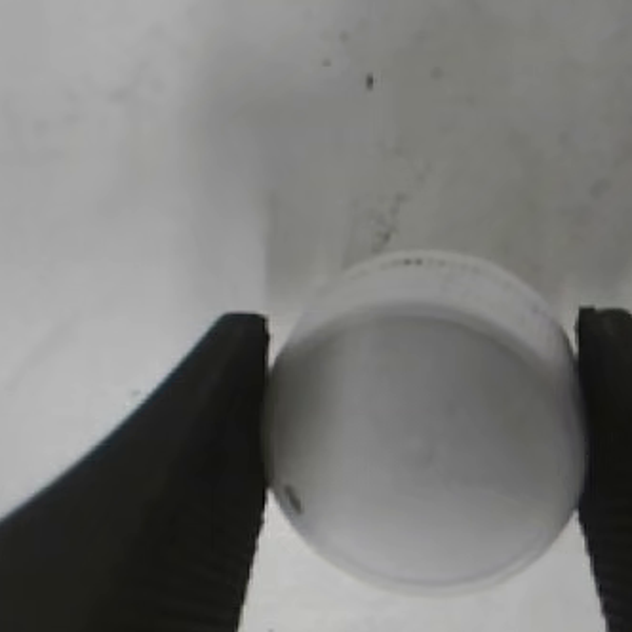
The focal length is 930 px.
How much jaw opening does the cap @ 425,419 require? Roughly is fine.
4 centimetres.

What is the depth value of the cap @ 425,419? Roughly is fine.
11 centimetres.

